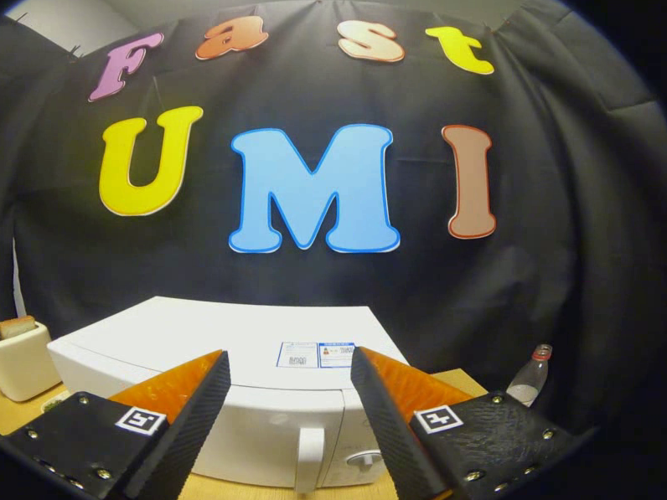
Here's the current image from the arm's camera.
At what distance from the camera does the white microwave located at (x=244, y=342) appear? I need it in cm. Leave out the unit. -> 28.5
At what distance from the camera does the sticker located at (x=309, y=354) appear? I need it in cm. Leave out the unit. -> 26.7
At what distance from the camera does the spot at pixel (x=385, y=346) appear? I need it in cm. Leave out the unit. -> 29.0
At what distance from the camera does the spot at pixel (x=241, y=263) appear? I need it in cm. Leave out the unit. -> 53.4
